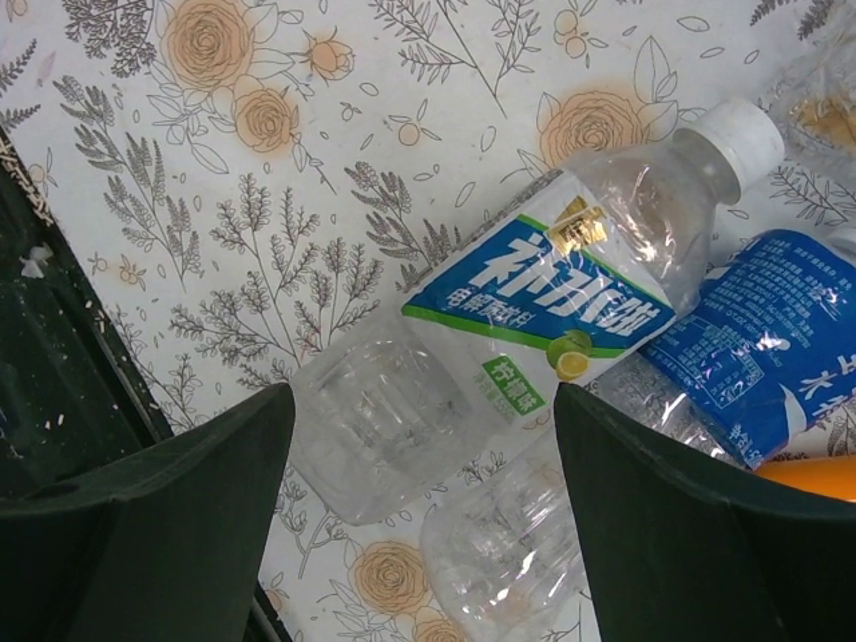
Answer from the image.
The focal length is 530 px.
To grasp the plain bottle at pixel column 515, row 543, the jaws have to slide right.
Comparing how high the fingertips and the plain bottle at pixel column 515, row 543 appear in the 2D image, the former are higher.
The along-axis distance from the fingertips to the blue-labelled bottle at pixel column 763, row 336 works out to 2.1 centimetres.
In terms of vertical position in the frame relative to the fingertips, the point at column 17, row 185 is further up.
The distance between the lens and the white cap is 16.6 centimetres.
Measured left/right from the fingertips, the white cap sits 10.1 centimetres right.
